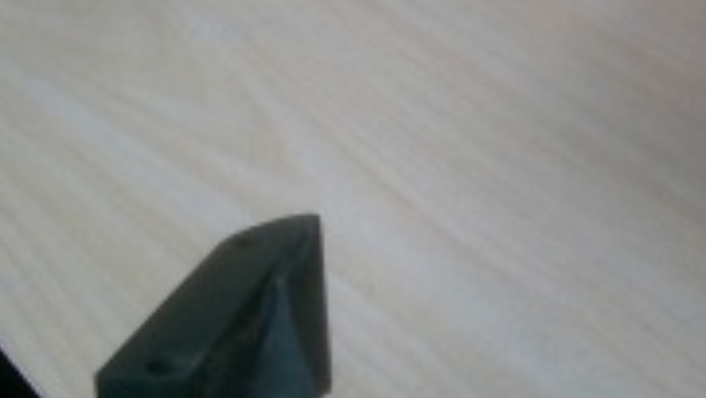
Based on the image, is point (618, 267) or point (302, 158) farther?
point (302, 158)

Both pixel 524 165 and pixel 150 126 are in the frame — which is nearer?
pixel 524 165

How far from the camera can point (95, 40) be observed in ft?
0.737

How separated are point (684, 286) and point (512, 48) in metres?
0.071

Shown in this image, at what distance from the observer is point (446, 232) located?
16.9 cm

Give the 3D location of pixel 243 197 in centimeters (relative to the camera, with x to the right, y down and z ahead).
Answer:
(-2.2, 0.0, 18.6)

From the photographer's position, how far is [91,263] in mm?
185

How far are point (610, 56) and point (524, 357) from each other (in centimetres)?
7.6

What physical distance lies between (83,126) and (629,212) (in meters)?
0.125

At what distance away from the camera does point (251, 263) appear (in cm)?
8.4

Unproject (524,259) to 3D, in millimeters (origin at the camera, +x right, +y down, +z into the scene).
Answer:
(33, 12, 161)

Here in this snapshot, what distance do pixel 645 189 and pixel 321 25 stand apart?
90 millimetres

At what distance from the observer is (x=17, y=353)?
176 millimetres

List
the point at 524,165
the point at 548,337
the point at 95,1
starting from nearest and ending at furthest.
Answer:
the point at 548,337
the point at 524,165
the point at 95,1

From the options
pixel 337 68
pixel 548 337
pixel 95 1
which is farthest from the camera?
pixel 95 1

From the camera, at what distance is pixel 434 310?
0.160m

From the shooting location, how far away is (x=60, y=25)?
231 millimetres

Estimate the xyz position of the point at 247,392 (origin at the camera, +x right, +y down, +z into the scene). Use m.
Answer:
(-0.008, 0.016, 0.073)

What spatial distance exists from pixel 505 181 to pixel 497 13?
0.049 metres

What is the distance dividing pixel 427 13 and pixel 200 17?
0.057m

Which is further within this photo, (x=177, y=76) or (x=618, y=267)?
(x=177, y=76)

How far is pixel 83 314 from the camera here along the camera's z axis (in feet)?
0.584

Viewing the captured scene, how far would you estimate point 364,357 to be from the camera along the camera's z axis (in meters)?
0.158
